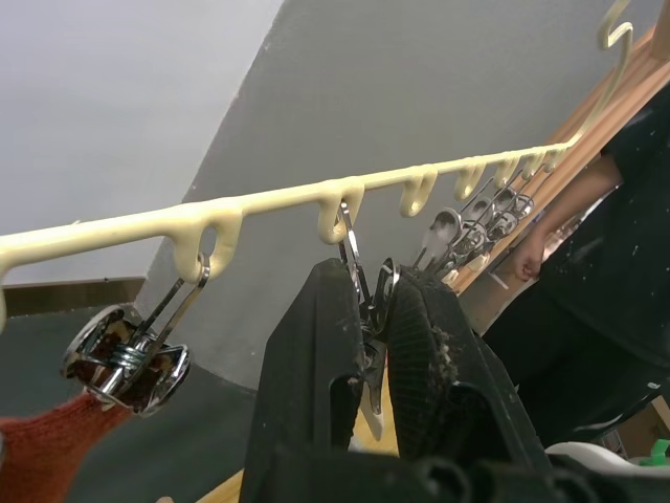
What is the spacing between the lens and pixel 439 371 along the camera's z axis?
0.07 metres

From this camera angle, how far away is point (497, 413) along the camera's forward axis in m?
0.06

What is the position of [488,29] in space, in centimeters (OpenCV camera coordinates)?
(26.4, -38.3, 70.5)

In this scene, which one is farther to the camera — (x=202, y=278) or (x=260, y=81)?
(x=260, y=81)

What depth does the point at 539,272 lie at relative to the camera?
901 millimetres

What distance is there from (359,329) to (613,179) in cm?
96.8

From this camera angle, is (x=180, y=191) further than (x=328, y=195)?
Yes

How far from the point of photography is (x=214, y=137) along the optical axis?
3.305 ft

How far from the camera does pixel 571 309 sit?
83.7cm

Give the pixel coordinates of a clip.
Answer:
[356,275]

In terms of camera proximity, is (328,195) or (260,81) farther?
(260,81)

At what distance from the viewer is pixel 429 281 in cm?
8.6

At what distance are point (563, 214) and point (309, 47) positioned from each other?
65.0 cm

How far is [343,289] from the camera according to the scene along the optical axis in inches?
3.15

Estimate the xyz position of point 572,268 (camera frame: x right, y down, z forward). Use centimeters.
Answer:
(49.1, 3.9, 84.8)

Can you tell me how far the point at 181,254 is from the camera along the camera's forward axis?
0.09 metres

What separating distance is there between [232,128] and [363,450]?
0.99m

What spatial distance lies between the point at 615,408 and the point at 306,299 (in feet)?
3.26
